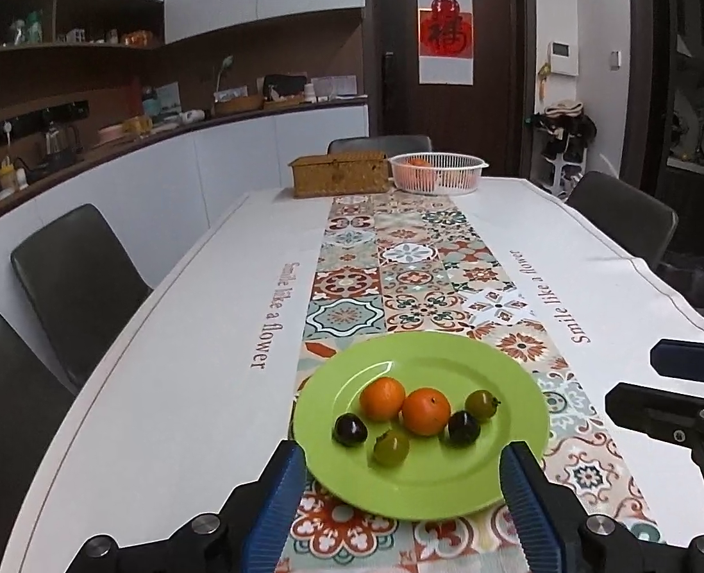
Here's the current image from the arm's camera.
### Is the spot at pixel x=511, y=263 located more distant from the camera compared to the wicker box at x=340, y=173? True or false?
False.

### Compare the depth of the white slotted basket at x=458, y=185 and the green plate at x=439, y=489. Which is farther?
The white slotted basket.

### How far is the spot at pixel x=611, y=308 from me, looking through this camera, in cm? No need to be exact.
46 cm.

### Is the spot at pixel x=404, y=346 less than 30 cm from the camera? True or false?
False.

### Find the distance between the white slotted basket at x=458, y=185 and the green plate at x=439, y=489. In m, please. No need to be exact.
0.86 m.

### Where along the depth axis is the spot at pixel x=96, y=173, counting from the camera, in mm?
1064 mm.

